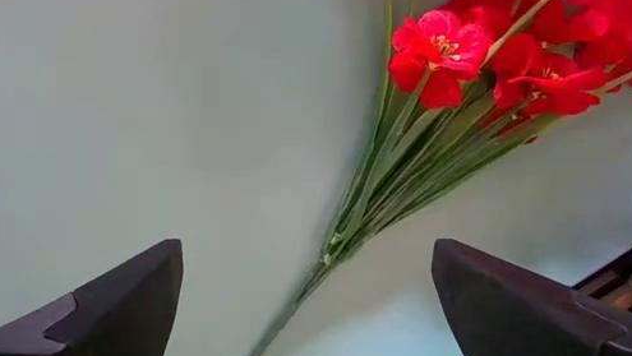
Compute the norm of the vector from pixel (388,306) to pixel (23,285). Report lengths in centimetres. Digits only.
22.0

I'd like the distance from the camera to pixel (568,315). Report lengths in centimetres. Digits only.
6.9

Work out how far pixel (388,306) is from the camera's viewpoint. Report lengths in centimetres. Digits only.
24.3

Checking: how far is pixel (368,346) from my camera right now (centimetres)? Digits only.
25.2

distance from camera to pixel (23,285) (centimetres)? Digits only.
23.4

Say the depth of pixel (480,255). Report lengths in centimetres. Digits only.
9.6

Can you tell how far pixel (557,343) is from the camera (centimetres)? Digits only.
6.9

